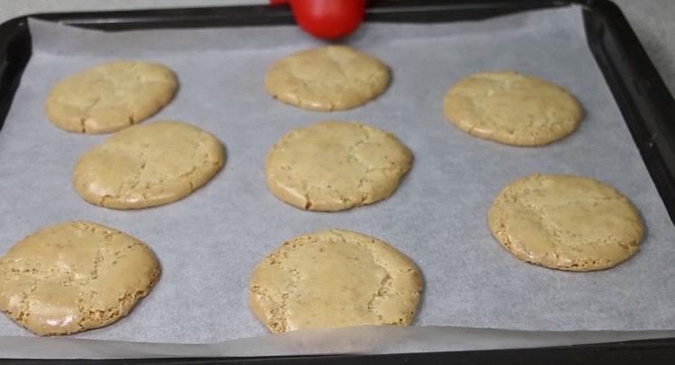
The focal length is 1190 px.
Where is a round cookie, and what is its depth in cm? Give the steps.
Position in the image: (333, 283)
Opposite edges: (250, 287), (421, 281)
Apparent size = sqrt((421 - 250)^2 + (287 - 281)^2) = 171 px
Actual size ≈ 9.0 cm
Distance = focal length * actual size / apparent size = 1190 * 9.0 / 171 = 62.6 cm
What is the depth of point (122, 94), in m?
0.769
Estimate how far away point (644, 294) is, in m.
0.619
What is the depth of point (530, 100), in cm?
75.5
